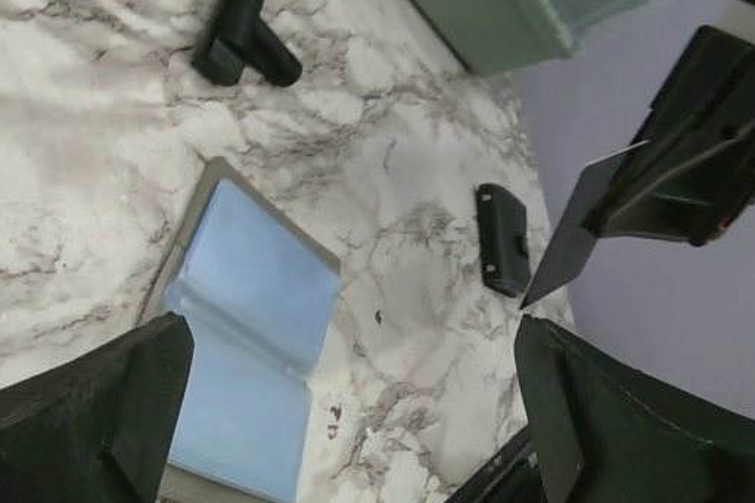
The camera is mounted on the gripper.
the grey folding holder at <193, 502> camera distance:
24.0 cm
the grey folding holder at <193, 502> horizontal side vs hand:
left
